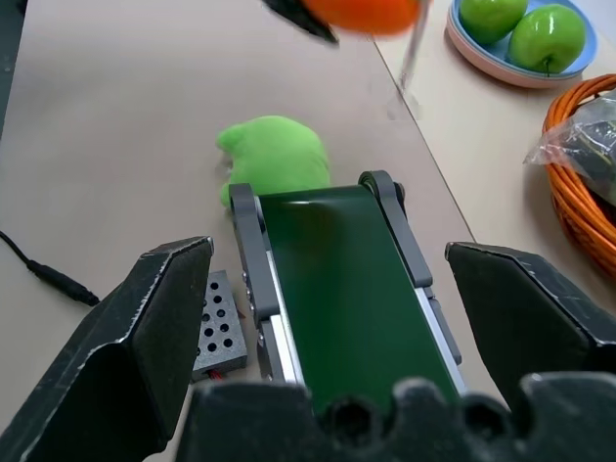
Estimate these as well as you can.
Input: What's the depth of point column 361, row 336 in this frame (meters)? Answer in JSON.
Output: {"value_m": 0.207}
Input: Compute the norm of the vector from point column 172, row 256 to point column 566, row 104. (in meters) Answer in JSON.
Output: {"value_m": 0.399}
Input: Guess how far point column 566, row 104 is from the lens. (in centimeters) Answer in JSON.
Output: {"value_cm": 35.1}
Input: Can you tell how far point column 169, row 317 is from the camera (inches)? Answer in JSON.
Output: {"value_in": 2.7}
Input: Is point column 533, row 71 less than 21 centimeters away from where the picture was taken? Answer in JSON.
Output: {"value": false}
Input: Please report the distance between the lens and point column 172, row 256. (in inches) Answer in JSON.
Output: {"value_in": 3.0}
